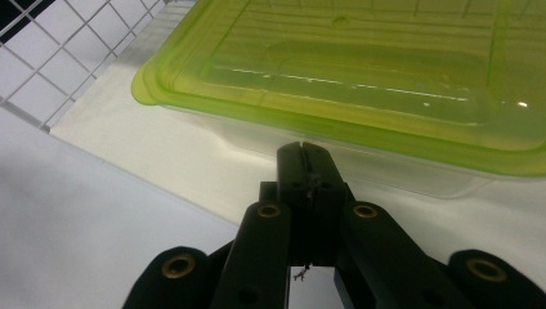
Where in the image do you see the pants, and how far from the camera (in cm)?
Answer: no pants in view
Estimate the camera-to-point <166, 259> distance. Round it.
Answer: 6cm
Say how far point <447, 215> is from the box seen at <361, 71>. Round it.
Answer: 9cm
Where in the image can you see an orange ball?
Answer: can't see any orange ball
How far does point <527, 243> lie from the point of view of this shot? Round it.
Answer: 10cm
